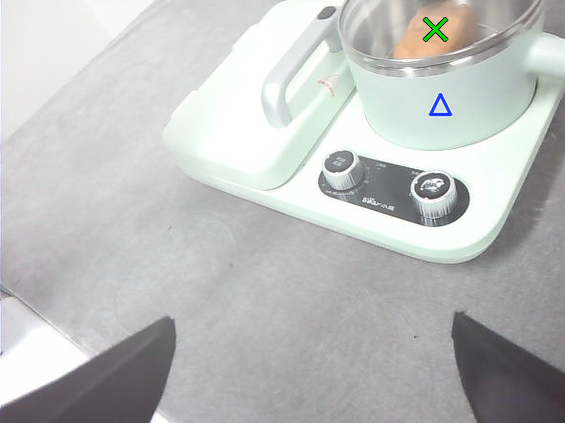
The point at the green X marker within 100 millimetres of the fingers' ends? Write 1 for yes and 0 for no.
0
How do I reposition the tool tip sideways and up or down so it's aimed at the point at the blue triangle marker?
97 millimetres to the right and 39 millimetres up, then it's aligned.
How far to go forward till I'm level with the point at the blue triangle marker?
Close to 239 millimetres.
